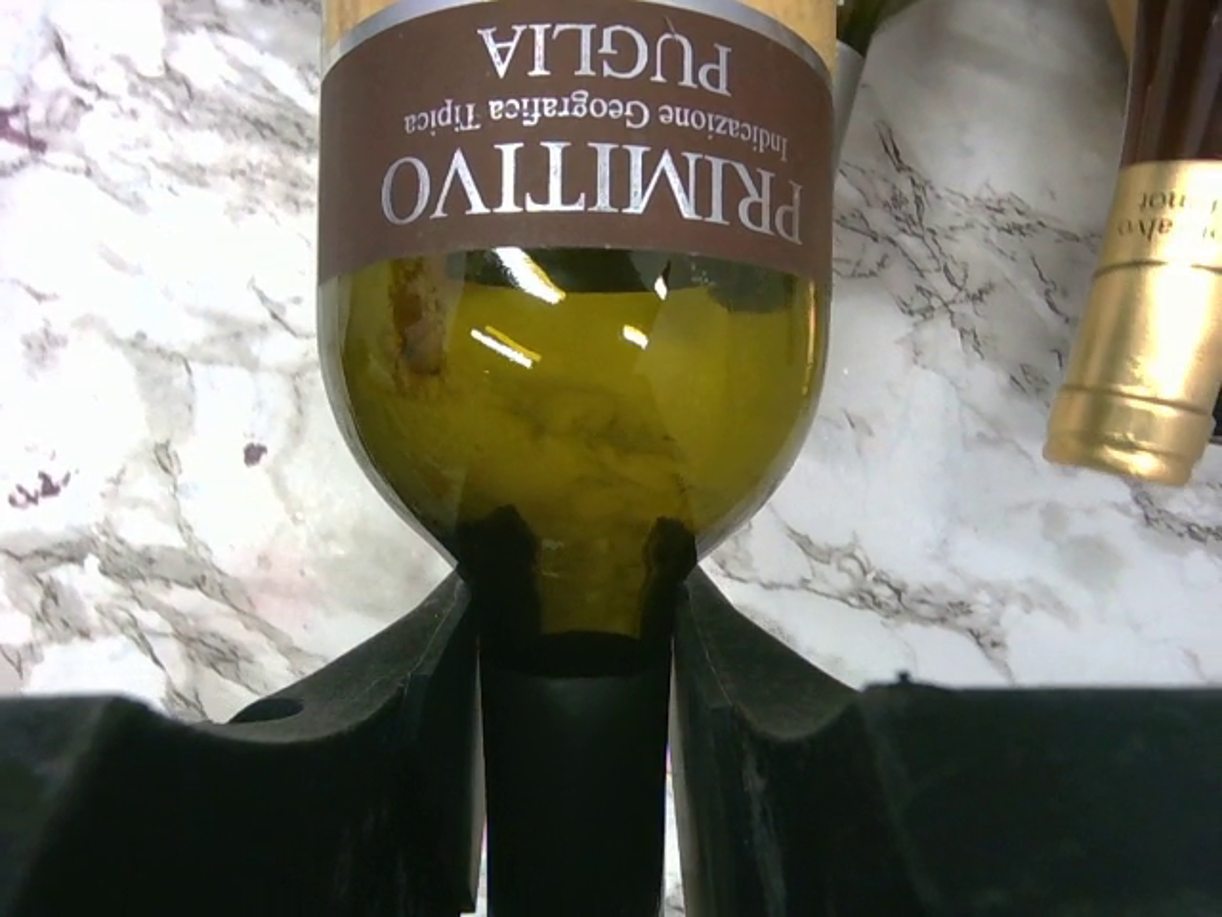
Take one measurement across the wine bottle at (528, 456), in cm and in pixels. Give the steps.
True span ≈ 6.0 cm
Opposite edges: (356, 455), (793, 459)
Span in the image = √((793 - 356)² + (459 - 455)²) = 437 px
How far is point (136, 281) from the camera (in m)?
0.28
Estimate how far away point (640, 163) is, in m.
0.08
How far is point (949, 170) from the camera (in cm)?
28.7
